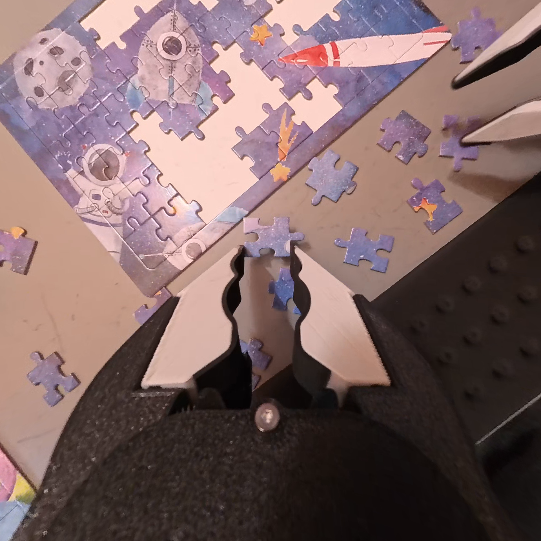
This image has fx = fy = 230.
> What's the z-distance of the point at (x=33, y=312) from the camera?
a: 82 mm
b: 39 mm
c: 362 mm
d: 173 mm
d
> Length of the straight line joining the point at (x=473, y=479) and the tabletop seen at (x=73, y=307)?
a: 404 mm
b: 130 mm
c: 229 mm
c
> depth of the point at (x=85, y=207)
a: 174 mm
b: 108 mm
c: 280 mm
a
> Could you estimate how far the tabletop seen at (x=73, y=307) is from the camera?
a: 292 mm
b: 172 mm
b
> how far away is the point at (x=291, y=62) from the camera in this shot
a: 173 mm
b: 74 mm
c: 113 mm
a
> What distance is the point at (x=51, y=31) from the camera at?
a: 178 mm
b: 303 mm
a
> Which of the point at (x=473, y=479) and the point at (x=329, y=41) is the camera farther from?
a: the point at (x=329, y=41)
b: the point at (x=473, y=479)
a
